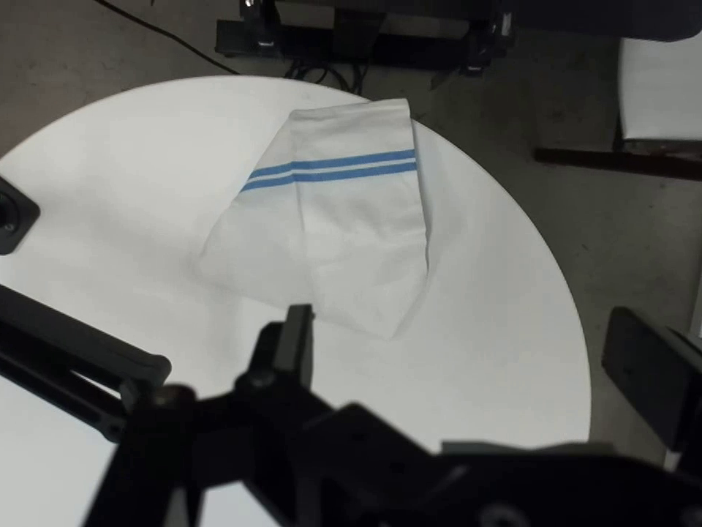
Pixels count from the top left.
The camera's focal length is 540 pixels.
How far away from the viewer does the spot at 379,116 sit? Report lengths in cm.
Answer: The depth is 59.2 cm.
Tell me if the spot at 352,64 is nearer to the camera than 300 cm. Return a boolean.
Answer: True
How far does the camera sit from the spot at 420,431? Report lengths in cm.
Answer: Estimated at 70.0 cm.
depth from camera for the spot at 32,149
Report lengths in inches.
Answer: It's roughly 25.5 in from the lens.
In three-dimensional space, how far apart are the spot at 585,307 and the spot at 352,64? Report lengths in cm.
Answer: I'd say 87.0 cm.
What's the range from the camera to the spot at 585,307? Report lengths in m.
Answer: I'd estimate 1.426 m.
